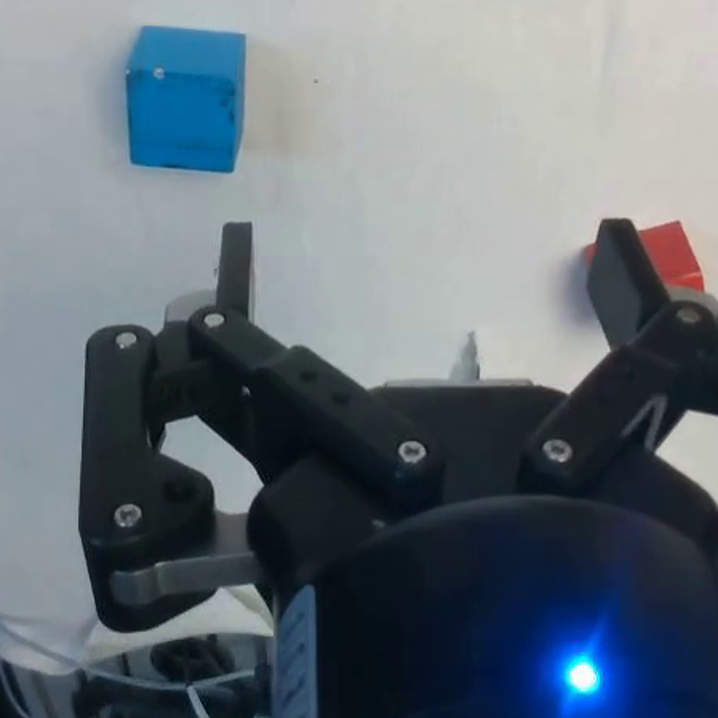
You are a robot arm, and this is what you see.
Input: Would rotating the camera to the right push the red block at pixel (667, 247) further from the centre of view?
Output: no
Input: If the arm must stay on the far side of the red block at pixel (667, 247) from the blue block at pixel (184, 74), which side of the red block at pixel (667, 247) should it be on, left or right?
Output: right
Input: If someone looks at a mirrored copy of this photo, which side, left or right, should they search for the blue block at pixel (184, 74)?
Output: right
